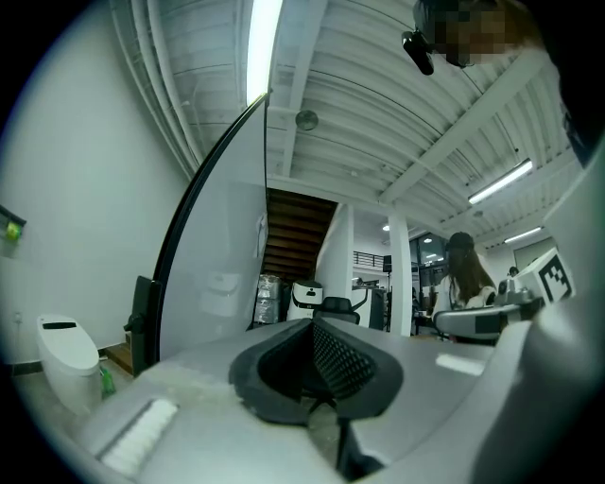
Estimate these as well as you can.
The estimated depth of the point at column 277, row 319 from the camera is 88.5 in.
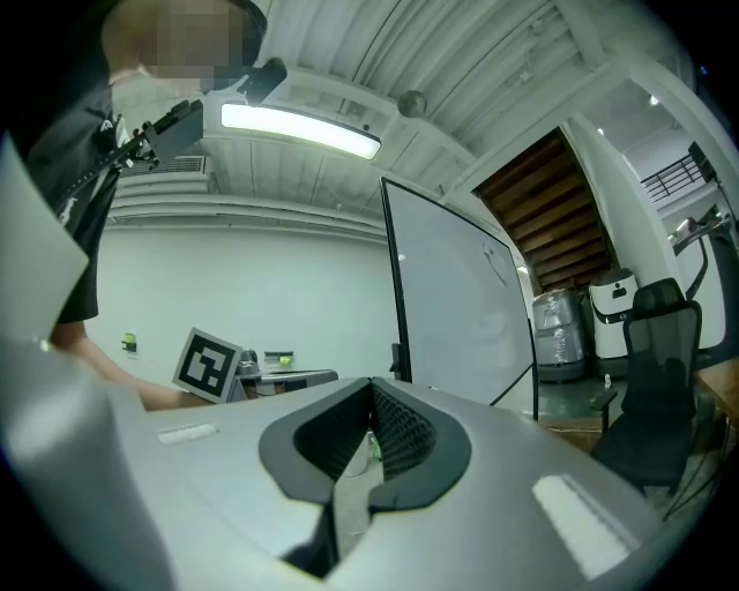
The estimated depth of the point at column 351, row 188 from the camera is 75.2 in.
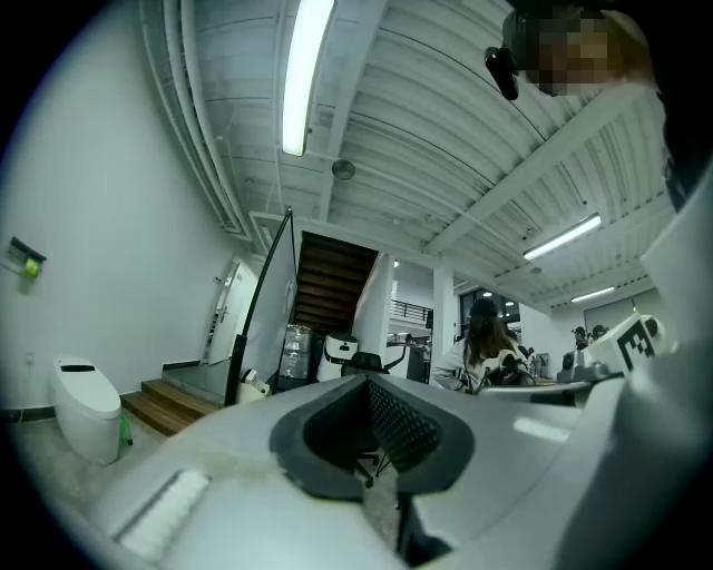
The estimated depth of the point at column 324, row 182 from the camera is 61.1 in.
